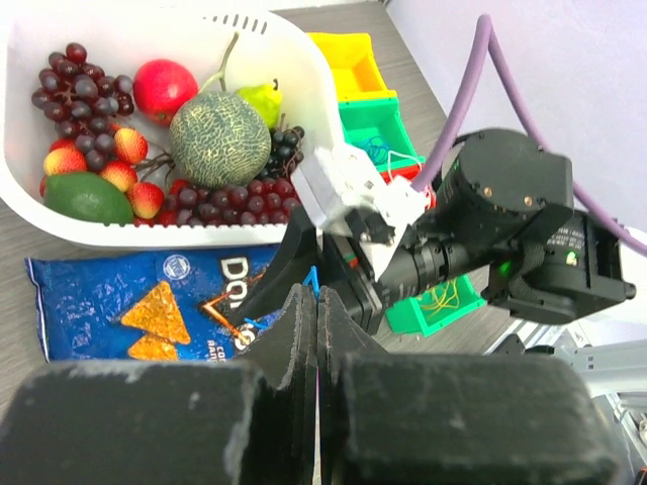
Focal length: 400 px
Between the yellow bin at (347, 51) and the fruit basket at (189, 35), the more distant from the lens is the yellow bin.
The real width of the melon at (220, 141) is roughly 112 millimetres.
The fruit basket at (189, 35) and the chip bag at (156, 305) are 320 millimetres apart.
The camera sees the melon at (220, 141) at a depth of 436 millimetres.
